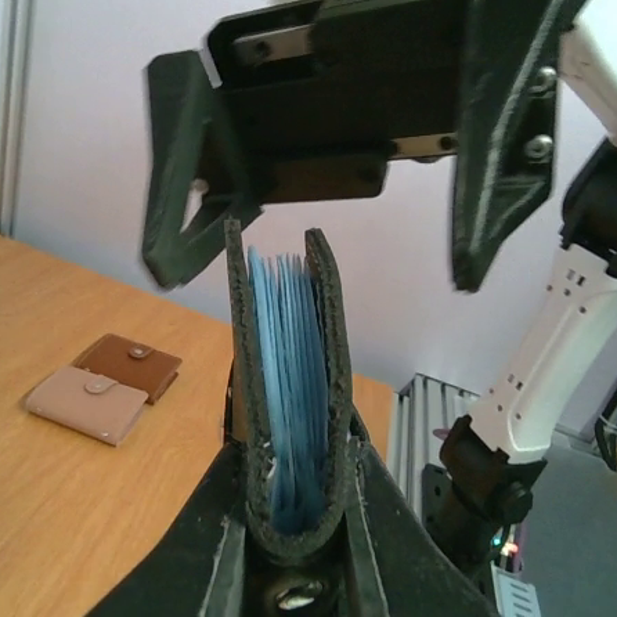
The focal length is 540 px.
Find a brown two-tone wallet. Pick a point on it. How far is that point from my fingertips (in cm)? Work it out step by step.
Where the fingertips would meet: pixel (296, 472), depth ≈ 9.5 cm
Brown two-tone wallet: pixel (139, 367), depth ≈ 65.1 cm
Forward = object depth − fingertip depth = 65.1 − 9.5 = 55.6 cm
Right of the fingertips ≈ -18.6 cm
Down from the fingertips ≈ 7.0 cm
Straight-line distance = √(forward² + right² + down²) = √(55.6² + (-18.6)² + 7.0²) = 59.0 cm
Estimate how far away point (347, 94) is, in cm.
17.9
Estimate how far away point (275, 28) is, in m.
0.18
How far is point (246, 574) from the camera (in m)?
0.06
